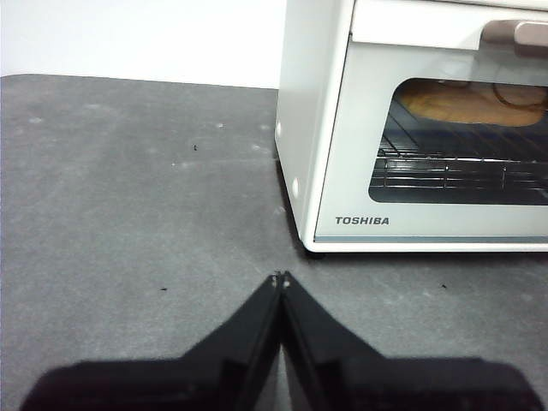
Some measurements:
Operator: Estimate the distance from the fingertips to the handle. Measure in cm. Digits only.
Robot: 18.9
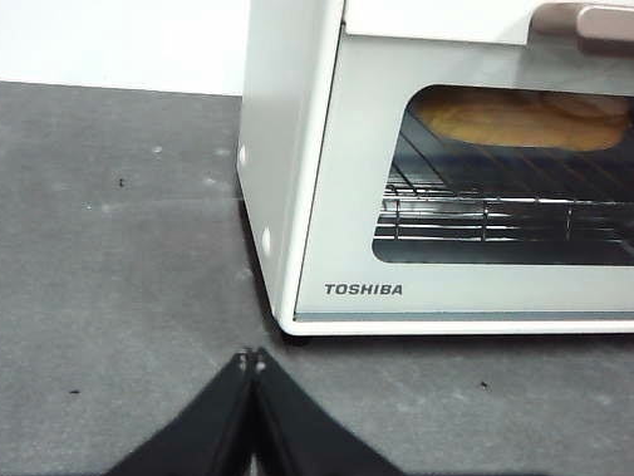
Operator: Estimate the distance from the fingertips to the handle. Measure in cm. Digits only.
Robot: 18.7
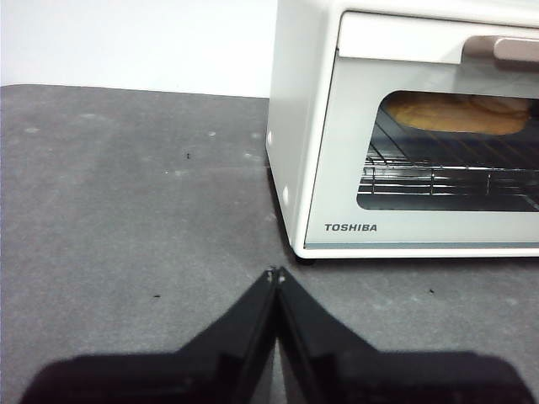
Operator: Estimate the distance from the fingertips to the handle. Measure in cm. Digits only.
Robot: 18.7
